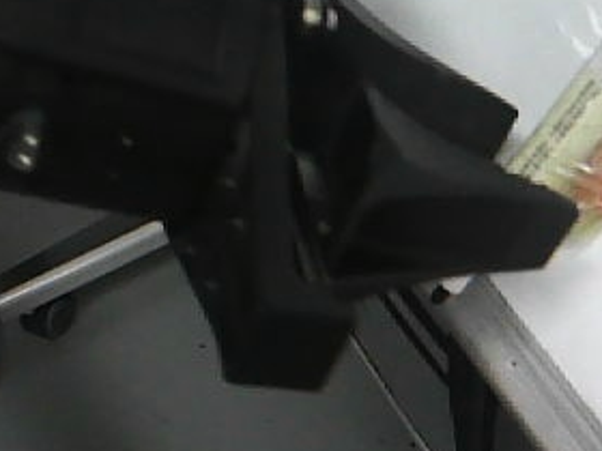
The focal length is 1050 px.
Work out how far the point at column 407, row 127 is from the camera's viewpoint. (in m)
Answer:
It's about 0.232 m away.
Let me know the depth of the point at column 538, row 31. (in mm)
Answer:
About 311 mm from the camera.
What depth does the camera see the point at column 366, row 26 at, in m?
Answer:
Depth: 0.258 m.
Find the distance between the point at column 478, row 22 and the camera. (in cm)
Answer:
Estimated at 32.7 cm.
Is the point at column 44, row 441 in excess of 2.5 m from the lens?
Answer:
No.
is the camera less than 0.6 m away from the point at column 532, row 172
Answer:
Yes.
